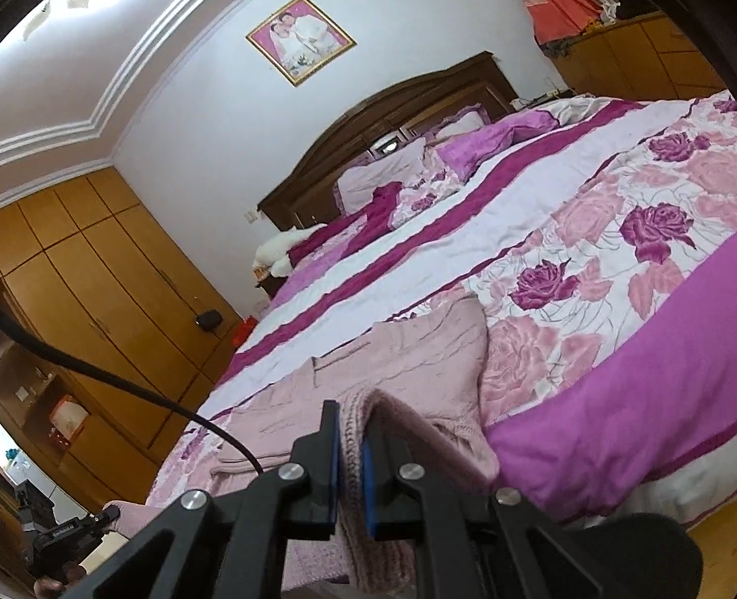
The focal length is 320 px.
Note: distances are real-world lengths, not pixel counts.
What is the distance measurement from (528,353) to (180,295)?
2602mm

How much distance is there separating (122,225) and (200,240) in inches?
29.43

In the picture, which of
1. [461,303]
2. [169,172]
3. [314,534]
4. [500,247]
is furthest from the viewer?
[169,172]

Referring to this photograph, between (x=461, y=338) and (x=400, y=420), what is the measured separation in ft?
0.724

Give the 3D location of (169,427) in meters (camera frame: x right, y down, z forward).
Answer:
(-1.299, 0.822, 1.623)

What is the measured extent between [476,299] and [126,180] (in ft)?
10.593

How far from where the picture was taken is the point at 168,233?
2.415 meters

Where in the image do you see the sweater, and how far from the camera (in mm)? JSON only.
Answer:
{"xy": [399, 359], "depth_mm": 376}

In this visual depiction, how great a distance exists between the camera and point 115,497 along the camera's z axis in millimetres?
1110

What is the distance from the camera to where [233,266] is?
2.540 metres

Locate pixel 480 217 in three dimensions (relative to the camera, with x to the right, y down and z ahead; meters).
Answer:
(0.220, -0.162, 0.571)

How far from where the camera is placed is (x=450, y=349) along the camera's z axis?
323 mm

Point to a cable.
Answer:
[102,379]

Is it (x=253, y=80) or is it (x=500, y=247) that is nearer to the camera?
(x=500, y=247)

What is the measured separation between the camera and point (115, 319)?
63.71 inches

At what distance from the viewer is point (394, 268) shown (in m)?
0.673

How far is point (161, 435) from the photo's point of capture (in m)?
1.539

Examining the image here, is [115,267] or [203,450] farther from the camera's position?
[115,267]

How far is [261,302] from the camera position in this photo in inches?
105.55
